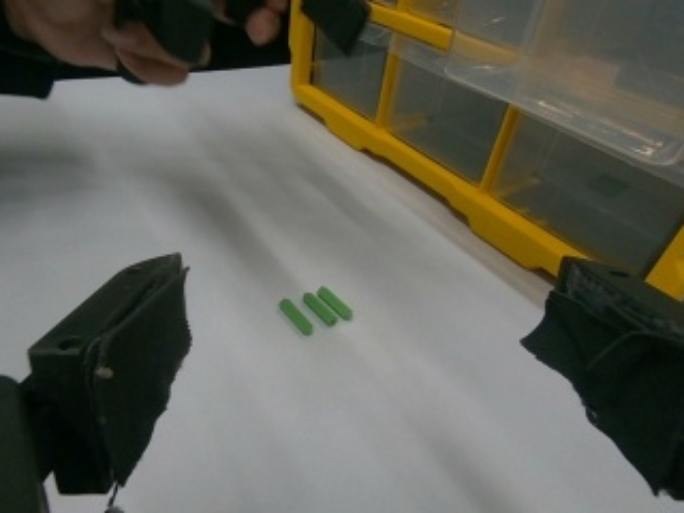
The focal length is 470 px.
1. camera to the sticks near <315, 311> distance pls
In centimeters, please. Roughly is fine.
26 centimeters
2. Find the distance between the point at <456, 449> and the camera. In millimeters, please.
205 millimeters
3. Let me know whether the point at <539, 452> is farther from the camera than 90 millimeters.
yes
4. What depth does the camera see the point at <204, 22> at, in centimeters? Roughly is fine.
16 centimeters
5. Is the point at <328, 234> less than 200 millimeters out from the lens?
no
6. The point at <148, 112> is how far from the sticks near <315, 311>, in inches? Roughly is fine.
12 inches
